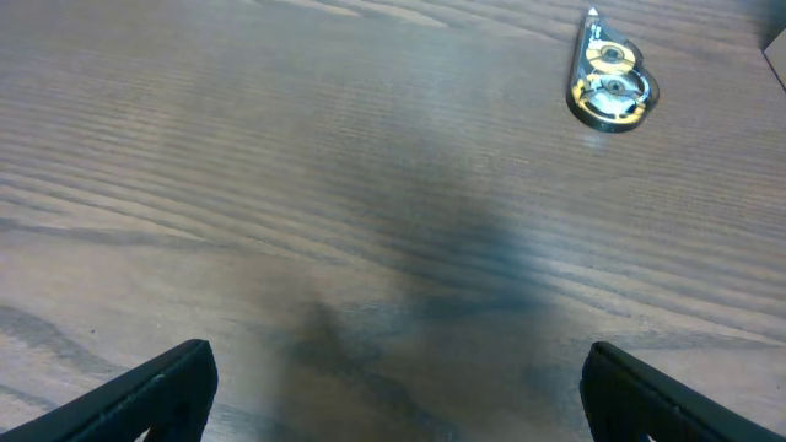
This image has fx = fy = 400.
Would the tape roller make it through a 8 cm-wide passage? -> yes
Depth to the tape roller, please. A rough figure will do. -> The tape roller sits about 22 cm away.
